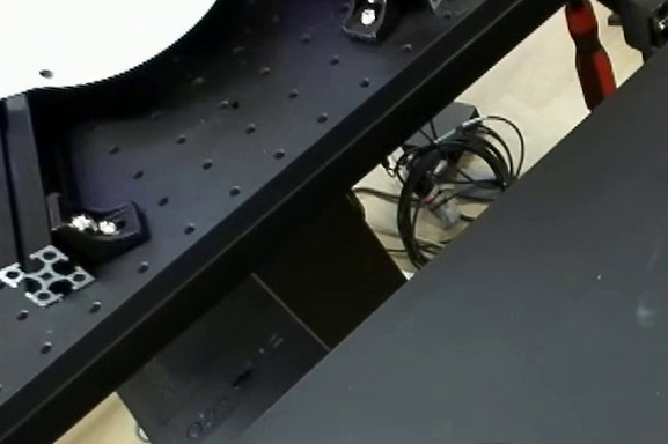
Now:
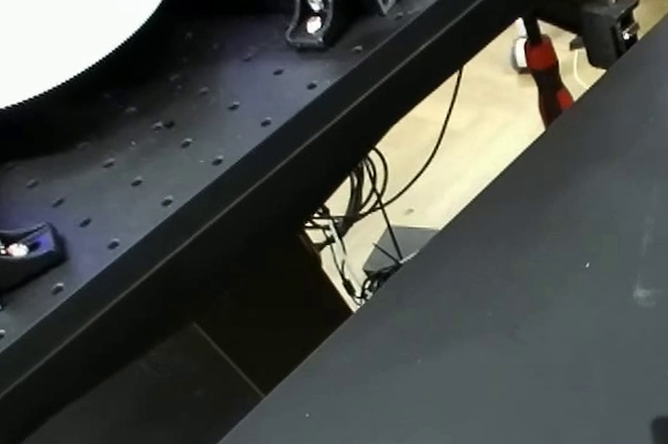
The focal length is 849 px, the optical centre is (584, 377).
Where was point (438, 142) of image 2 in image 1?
hidden
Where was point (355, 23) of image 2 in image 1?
[407, 17]
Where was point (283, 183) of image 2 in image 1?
[333, 173]
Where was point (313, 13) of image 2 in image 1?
[367, 5]
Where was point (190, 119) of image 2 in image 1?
[253, 102]
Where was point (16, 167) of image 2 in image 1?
[97, 127]
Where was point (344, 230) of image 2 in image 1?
hidden
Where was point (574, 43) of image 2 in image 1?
[613, 19]
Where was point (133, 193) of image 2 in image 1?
[205, 177]
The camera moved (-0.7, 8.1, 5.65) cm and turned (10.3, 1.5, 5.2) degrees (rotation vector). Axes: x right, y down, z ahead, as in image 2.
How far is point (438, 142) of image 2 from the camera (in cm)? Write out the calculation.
Match in image 1: hidden, so can't triangulate
Estimated depth ≈ 170.6 cm
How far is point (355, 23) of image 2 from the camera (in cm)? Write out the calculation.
Match in image 1: (407, 17)
Lens distortion: small
Without the rotation = (407, 17) rotated by (-10.3, -1.5, -5.2) degrees = (370, 201)
Parallax in y = 201 - 23 = 178 px
Pixels from centre = 201 - 377 = -176 px
Depth = (focal length * move down - pixels from centre * move ahead) / parallax = (849 * 8.1 - (-176) * 5.65) / 178 = (6876.9 - (-994.4)) / 178 = 7871.3 / 178 = 44.2 cm
